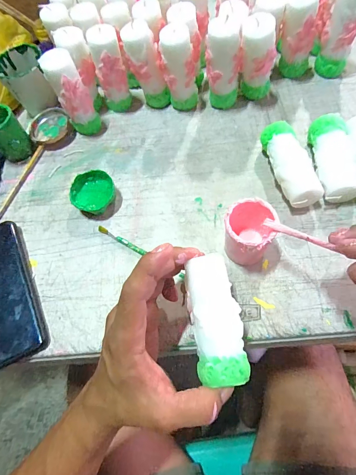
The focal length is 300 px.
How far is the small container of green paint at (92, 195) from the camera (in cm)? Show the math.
Opposite edges: (69, 193), (115, 193)
True size ≈ 5.8 cm
Apparent size = 115 − 69 = 46 px
Distance = focal length × true size / apparent size = 300 × 5.8 / 46 = 37.8 cm
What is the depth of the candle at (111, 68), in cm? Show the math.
Opposite edges: (98, 24), (122, 112)
True size ≈ 12.5 cm
Apparent size = √((122 − 98)² + (112 − 24)²) = 91 px
Distance = focal length × true size / apparent size = 300 × 12.5 / 91 = 41.2 cm
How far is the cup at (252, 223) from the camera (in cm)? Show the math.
Opposite edges: (250, 198), (250, 266)
True size ≈ 7.1 cm
Apparent size = 266 − 198 = 68 px
Distance = focal length × true size / apparent size = 300 × 7.1 / 68 = 31.3 cm
